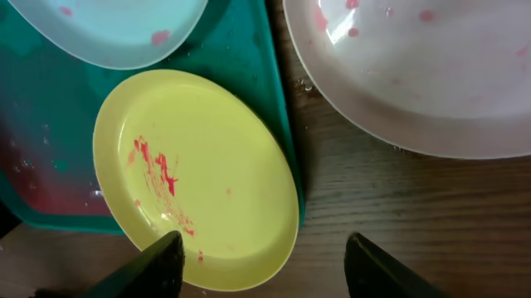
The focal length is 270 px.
the yellow plate @ x=208, y=174 left/right of gripper: left
the yellow plate @ x=208, y=174 camera distance: 0.220 m
